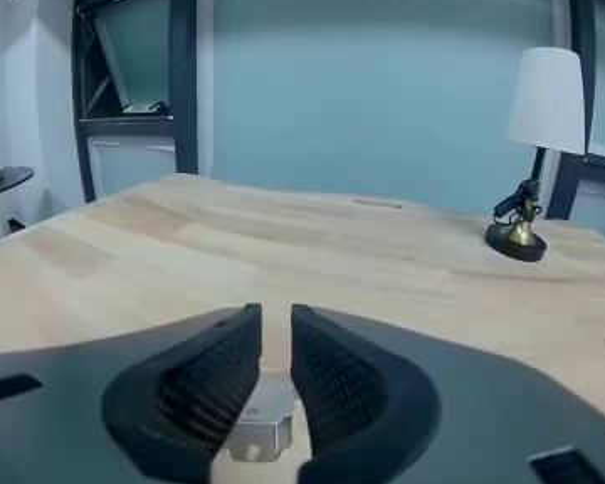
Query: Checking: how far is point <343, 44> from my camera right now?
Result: Its depth is about 0.773 m.
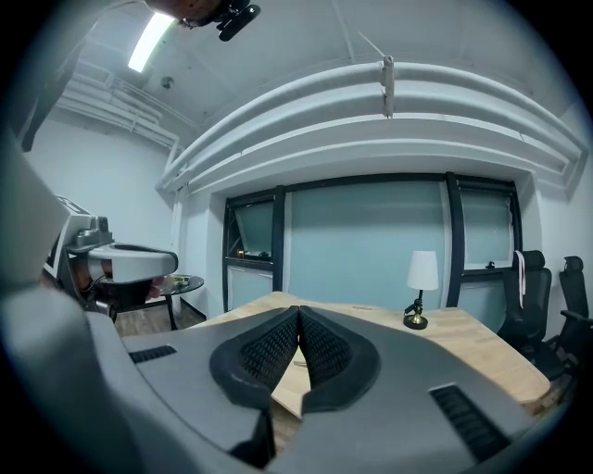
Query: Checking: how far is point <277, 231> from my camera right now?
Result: Its depth is about 1.445 m.
